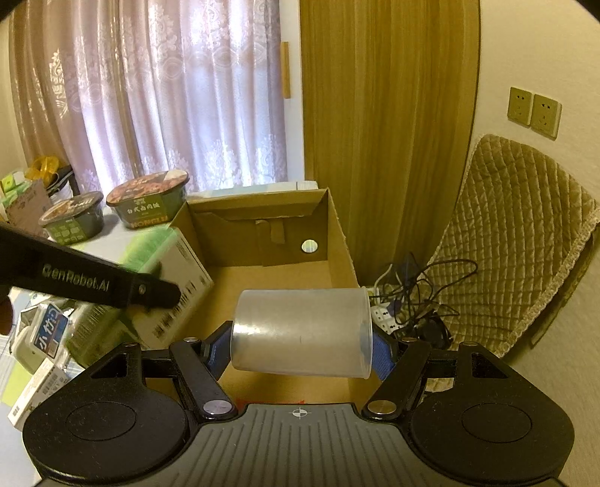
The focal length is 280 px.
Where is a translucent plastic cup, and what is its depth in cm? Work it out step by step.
Position in the image: (290, 332)
Edges: (232, 333), (371, 333)
Size in pixels = 371 − 232 = 139 px
Actual size ≈ 6.3 cm
Depth = focal length × actual size / size in pixels = 280 × 6.3 / 139 = 12.7 cm
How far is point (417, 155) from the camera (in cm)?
70.9
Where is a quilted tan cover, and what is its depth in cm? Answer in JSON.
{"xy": [524, 218], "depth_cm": 46.3}
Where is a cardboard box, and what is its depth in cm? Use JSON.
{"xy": [246, 239], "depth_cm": 43.2}
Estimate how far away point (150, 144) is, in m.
1.351
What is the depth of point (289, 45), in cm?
75.2
